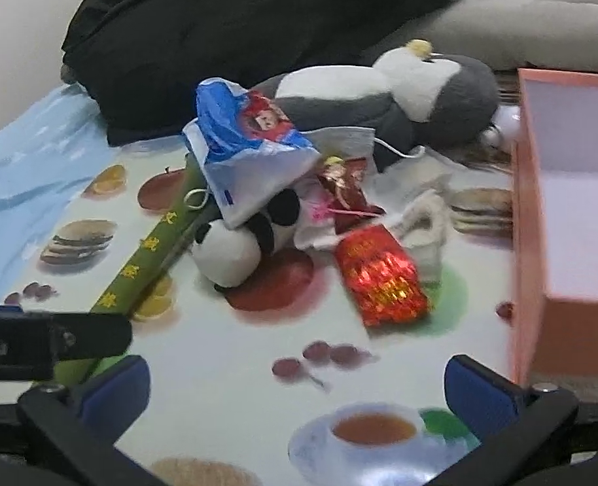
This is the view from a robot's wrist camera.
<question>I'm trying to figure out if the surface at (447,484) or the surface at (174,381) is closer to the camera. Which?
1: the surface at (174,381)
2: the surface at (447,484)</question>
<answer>2: the surface at (447,484)</answer>
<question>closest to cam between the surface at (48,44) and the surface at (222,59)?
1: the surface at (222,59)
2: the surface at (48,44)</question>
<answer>1: the surface at (222,59)</answer>
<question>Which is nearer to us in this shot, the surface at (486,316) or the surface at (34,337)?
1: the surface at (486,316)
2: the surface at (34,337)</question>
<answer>2: the surface at (34,337)</answer>
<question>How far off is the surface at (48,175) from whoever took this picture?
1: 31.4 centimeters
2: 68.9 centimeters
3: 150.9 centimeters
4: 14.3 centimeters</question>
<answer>2: 68.9 centimeters</answer>
